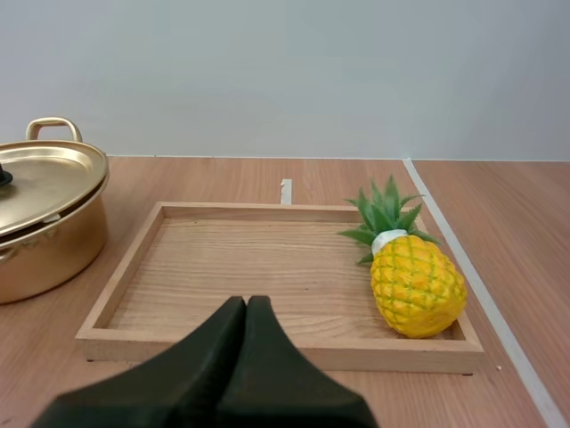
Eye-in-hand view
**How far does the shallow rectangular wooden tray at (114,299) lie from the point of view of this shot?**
10.0 in

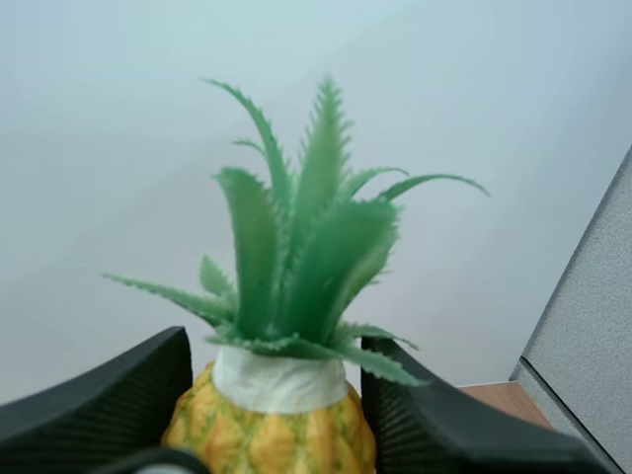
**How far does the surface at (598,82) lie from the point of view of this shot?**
13.1 in

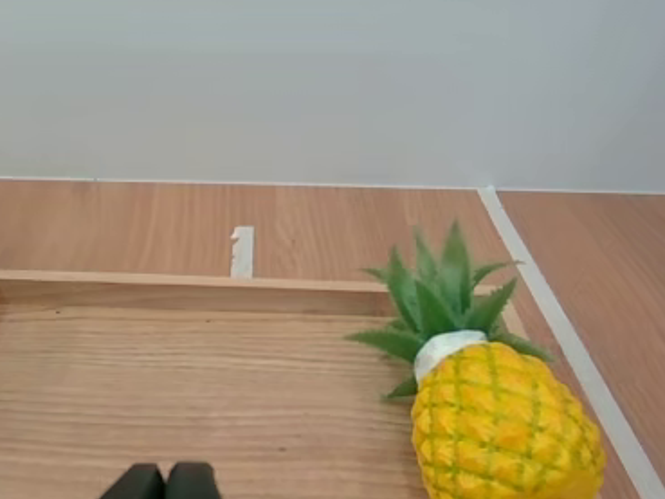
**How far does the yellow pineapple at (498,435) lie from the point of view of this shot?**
8.5 in

